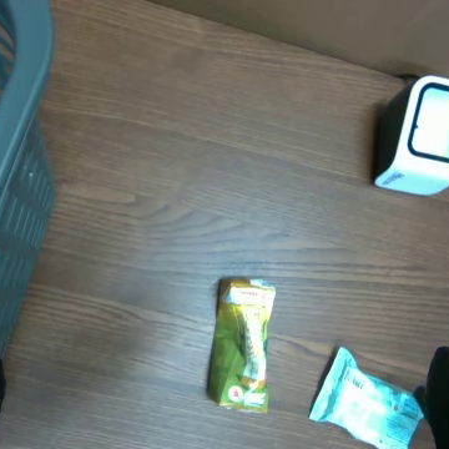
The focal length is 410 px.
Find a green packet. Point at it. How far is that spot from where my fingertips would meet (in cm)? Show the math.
Where the fingertips would meet: pixel (205, 369), depth ≈ 9.5 cm
Green packet: pixel (372, 407), depth ≈ 45.0 cm
Forward = object depth - fingertip depth = 45.0 - 9.5 = 35.5 cm
Right of the fingertips ≈ 18.3 cm
Down from the fingertips ≈ 16.9 cm
Total distance = sqrt(forward^2 + right^2 + down^2) = sqrt(35.5^2 + 18.3^2 + 16.9^2) = 43.4 cm
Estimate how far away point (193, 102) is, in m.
0.50
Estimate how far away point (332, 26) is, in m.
0.50
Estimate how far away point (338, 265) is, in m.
0.50
